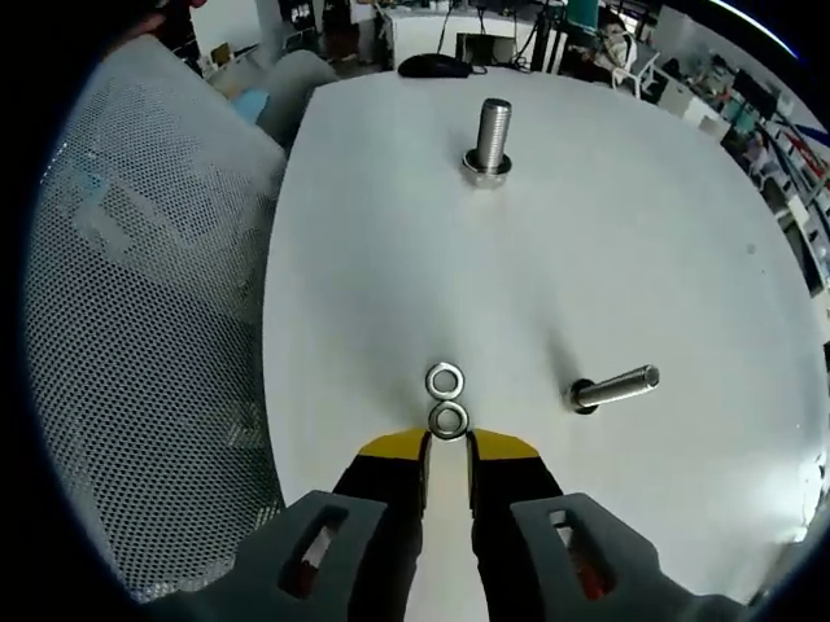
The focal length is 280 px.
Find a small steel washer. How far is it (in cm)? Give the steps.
Position in the image: (438, 368)
Opposite edges: (426, 380), (463, 380)
Size in pixels = 463 - 426 = 37 px
Real size ≈ 1.9 cm
Distance from the camera = focal length · real size / size in pixels = 280 · 1.9 / 37 = 14.4 cm
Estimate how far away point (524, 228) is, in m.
0.172
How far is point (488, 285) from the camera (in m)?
0.154
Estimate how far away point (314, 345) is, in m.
0.141
